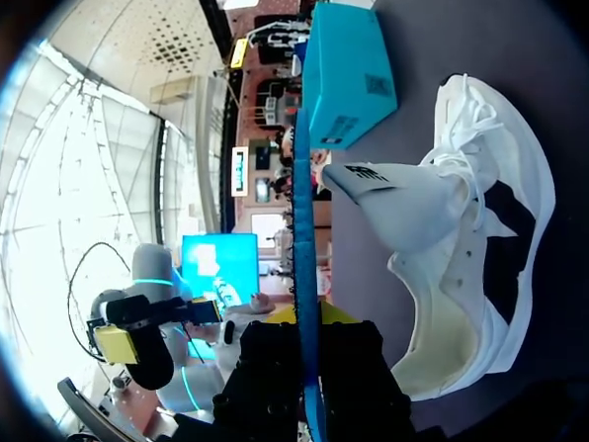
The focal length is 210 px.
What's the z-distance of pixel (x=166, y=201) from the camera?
Roughly 211.2 in.

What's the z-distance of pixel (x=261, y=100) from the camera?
Roughly 233.4 in.

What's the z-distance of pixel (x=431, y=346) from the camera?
Roughly 4.9 in.

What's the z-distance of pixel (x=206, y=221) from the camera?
Roughly 224.2 in.

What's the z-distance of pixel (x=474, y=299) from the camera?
Roughly 3.0 in.

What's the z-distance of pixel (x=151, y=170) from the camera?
Roughly 184.1 in.

